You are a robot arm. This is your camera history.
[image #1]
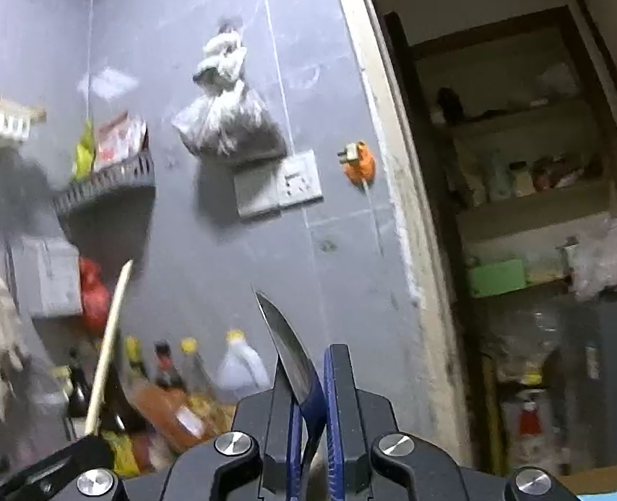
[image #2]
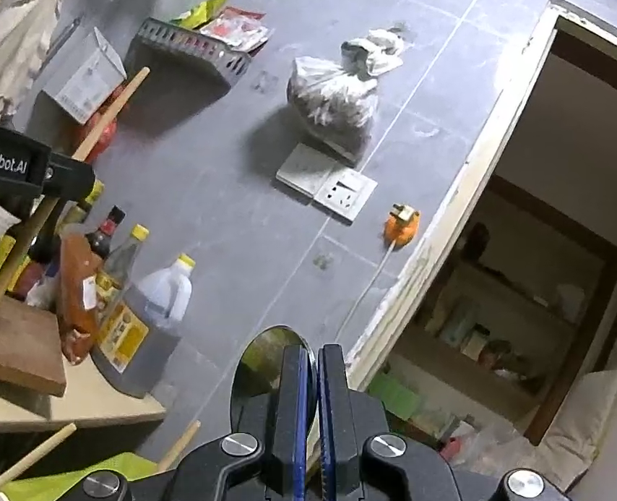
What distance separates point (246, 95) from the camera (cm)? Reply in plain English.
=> It's roughly 88.7 centimeters from the lens.
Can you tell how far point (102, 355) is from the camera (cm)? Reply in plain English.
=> 68.0 centimeters, roughly.
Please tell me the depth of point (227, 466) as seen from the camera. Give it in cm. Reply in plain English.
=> Looks like 7.4 centimeters.
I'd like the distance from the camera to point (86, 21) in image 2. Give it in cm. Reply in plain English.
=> Depth: 73.1 centimeters.
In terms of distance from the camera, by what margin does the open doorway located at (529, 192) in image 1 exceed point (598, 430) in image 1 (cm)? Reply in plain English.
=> Roughly 84.1 centimeters.
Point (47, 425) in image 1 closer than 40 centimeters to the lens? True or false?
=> false
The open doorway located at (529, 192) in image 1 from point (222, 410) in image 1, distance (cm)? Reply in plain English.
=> Roughly 161.9 centimeters in a straight line.
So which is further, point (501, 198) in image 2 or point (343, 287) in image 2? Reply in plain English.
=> Point (501, 198) in image 2 is the farther one.
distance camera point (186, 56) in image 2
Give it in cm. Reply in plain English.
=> The depth is 82.7 centimeters.
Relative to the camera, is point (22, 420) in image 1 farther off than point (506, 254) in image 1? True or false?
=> false
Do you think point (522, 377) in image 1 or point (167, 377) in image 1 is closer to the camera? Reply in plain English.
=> That would be point (167, 377) in image 1.
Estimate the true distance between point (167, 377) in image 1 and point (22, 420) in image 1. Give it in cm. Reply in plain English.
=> About 33.7 centimeters apart.
